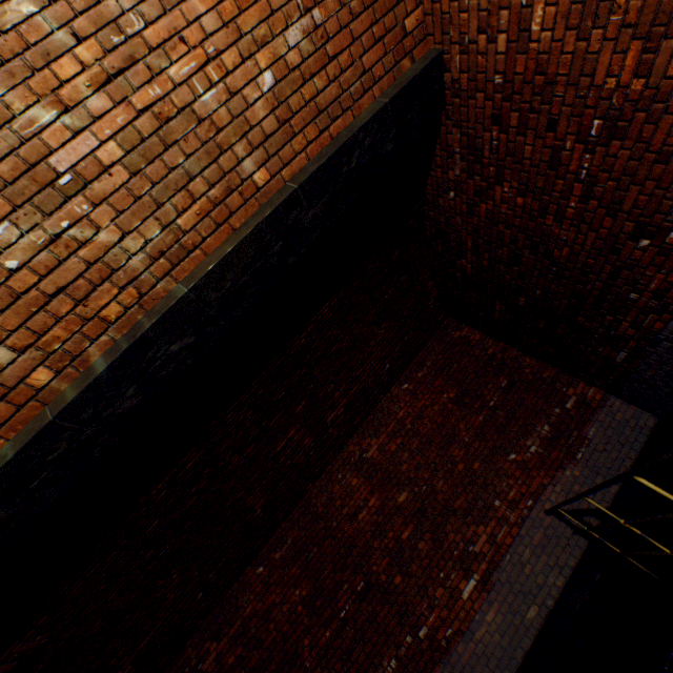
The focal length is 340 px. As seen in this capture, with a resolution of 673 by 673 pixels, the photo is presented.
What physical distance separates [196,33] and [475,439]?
20.7 feet

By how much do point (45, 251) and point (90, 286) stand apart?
309mm

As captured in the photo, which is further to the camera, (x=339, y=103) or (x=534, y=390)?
(x=534, y=390)

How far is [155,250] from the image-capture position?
8.16 ft

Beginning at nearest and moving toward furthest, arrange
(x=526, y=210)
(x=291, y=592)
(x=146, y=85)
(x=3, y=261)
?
(x=3, y=261) < (x=146, y=85) < (x=526, y=210) < (x=291, y=592)

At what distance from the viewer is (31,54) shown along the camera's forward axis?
1.80m

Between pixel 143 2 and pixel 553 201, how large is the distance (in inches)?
157

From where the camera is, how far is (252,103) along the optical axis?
101 inches

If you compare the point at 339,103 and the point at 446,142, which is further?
the point at 446,142

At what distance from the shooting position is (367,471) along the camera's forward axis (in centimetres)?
623

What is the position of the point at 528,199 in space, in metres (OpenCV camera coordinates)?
(2.23, -1.60, 3.91)

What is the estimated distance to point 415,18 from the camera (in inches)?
125

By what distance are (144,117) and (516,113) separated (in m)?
3.30

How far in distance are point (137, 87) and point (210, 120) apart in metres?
0.47

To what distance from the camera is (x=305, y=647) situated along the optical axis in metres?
5.18

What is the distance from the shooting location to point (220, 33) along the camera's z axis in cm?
229

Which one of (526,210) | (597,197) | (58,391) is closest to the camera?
(58,391)

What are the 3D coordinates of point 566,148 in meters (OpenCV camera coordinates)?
(2.22, -1.81, 3.24)

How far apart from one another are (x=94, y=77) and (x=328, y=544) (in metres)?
6.52

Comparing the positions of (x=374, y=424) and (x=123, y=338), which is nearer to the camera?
(x=123, y=338)

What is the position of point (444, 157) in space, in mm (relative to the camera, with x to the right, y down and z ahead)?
(1361, -2264, 4250)

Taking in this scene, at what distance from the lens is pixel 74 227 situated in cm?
216

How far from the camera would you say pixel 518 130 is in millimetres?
3410
